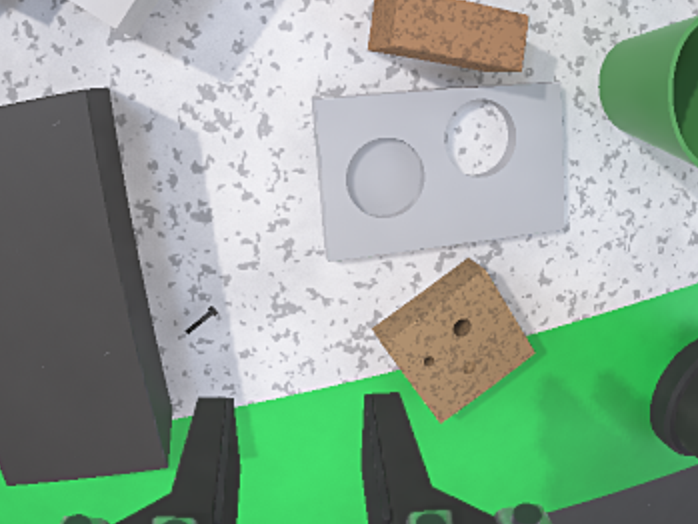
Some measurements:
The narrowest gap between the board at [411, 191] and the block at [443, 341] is 1.1 cm.
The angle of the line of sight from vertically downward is 20°.
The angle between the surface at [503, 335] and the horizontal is 0°.
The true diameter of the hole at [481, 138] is 4.2 cm.
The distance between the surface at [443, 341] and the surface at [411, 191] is 8.2 cm.
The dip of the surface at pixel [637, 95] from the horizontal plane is 81°.
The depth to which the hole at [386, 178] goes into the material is 0.7 cm.
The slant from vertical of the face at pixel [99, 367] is 90°.
